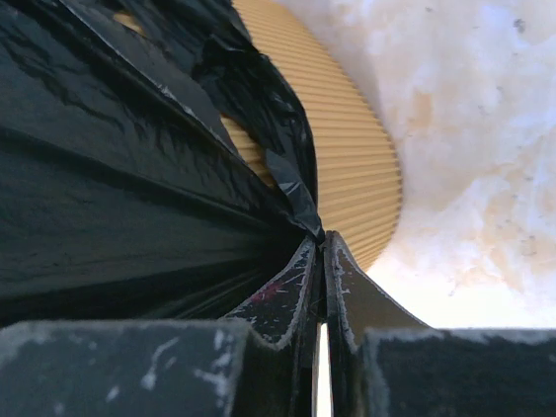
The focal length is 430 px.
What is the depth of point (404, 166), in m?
0.221
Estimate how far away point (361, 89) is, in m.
0.234
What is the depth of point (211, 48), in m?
0.183
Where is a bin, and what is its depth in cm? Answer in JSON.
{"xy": [352, 170], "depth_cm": 19.6}
